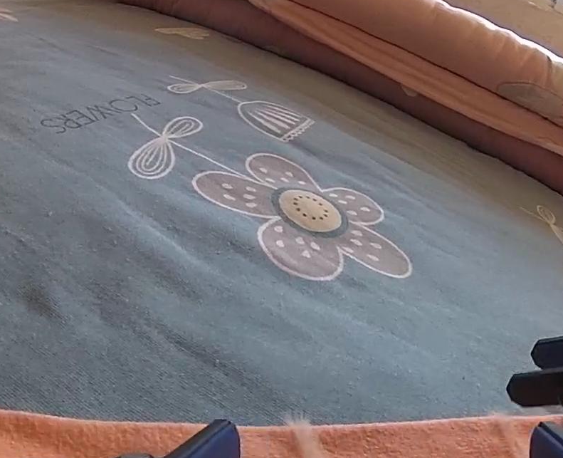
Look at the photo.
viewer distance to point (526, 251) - 50.0 centimeters.
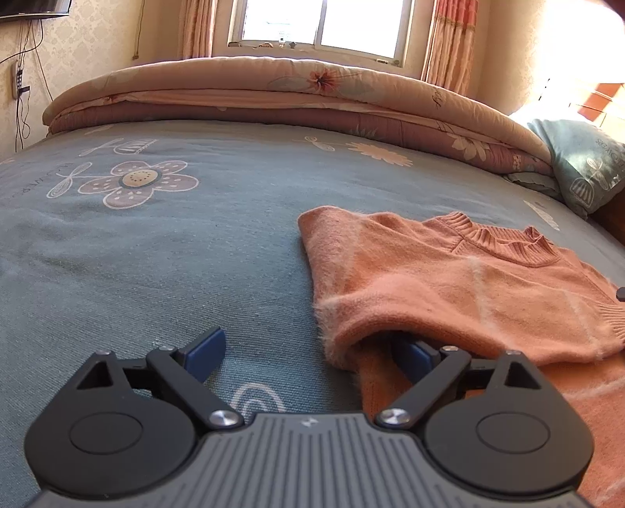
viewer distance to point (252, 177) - 35.6 centimeters.
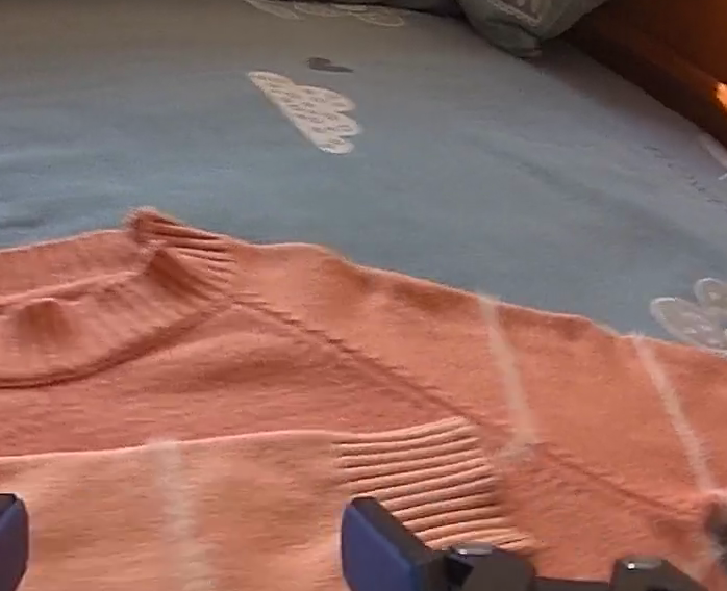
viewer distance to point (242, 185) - 45.6 centimeters.
